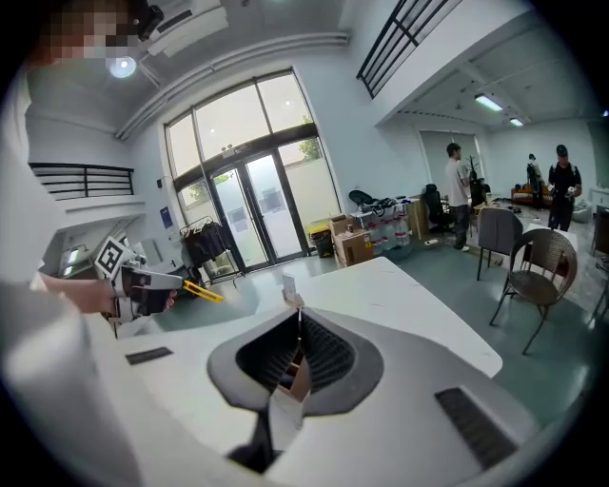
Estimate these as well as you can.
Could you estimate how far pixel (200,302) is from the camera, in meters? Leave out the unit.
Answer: 2.46
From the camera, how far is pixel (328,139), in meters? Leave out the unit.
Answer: 2.43
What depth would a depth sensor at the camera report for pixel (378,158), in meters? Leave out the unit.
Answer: 2.51
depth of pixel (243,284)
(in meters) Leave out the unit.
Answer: 2.79
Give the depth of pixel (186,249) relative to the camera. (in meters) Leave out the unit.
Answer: 2.54
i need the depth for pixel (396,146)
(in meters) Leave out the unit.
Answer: 2.44
